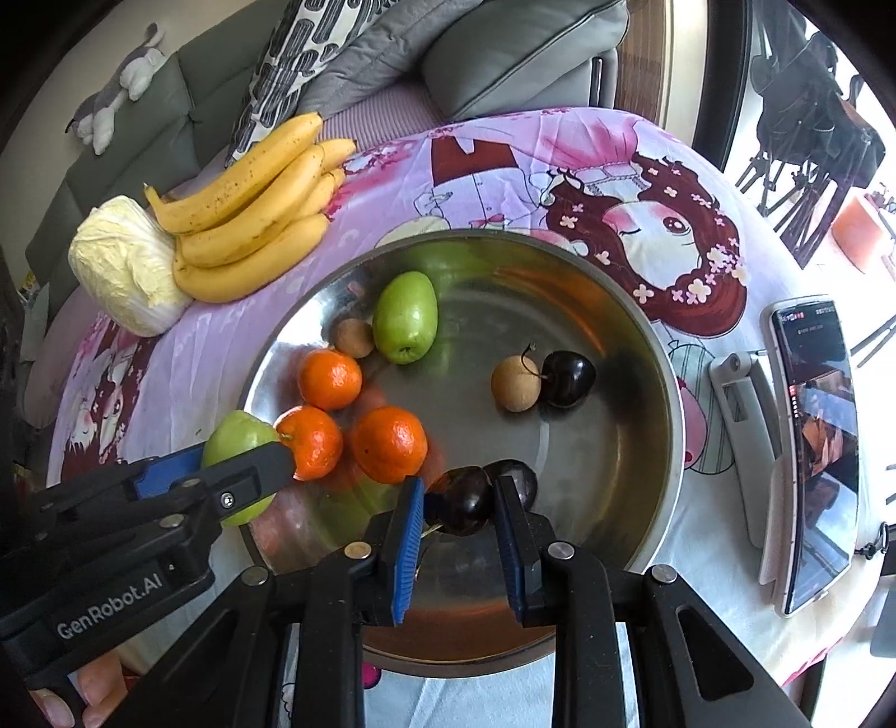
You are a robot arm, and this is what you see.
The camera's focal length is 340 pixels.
Of the green fruit at column 404, row 316 and the steel bowl at column 669, row 392, which has the smaller depth?
Answer: the steel bowl
Please estimate how far the dark cherry at column 569, row 378 lies from the green fruit at column 404, row 316. Use centimetres. A rough figure will do.
Answer: 9 centimeters
Planning a pinch grasp on the green fruit at column 404, row 316: how wide is it in centimetres? A rough figure will do.
Answer: 4 centimeters
Please report the distance between the lens and the dark cherry at column 569, row 378. Use centimetres. A rough figure will do.
Answer: 15 centimeters
